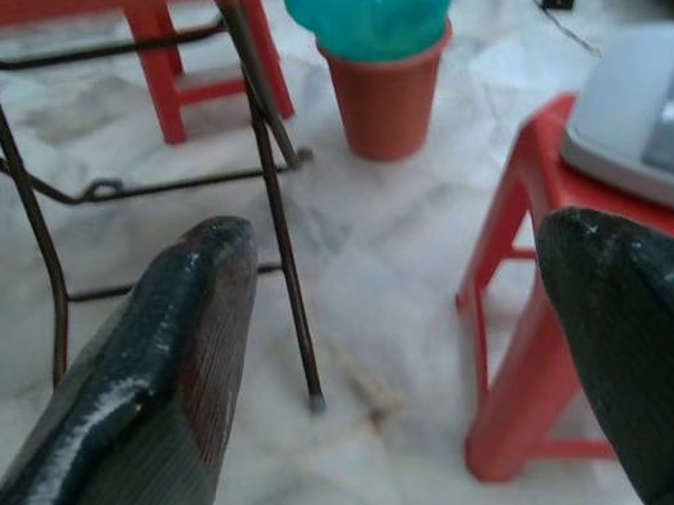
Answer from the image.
Identify whichever of the surface at (361, 486) and the surface at (225, 12) lies farther from the camera. Answer in a sentence.
The more distant is the surface at (361, 486).

Which object has the greater depth, the surface at (168, 391) or the surface at (423, 429)? Tell me briefly.
Farther: the surface at (423, 429)

Can you tell how far the surface at (419, 390) is from the camera? Tell me briefly.
Depth: 87.1 cm.

Would you say the surface at (382, 36) sits under 70 cm away from the camera? Return a boolean.
False

For this image, determine the depth of the surface at (243, 222). Tell me briefly.
Looks like 9.4 cm.

